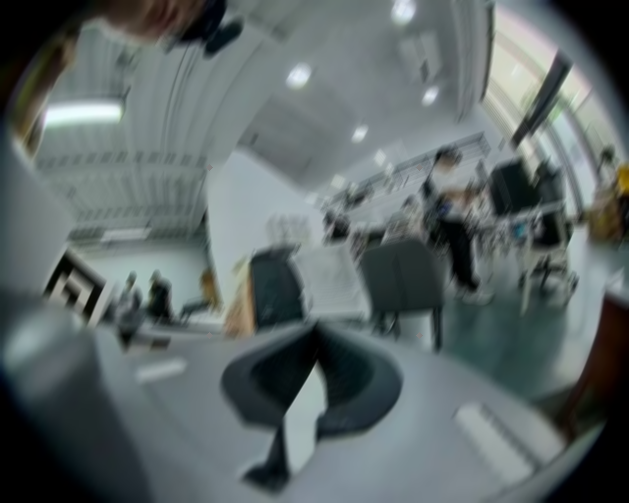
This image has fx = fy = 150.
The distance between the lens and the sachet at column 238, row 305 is 15.5 cm.
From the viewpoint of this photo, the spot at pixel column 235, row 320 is 14.7 cm away.
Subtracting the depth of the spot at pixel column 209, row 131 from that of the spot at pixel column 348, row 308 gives -37.1 cm.
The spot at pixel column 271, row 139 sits 450.2 cm from the camera.
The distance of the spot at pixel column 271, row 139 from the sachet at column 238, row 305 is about 611.6 cm.
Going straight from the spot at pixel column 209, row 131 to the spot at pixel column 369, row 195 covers 557.0 cm.
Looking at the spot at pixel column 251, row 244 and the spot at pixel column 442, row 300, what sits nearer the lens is the spot at pixel column 442, row 300.
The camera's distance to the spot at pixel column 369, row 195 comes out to 560.1 cm.
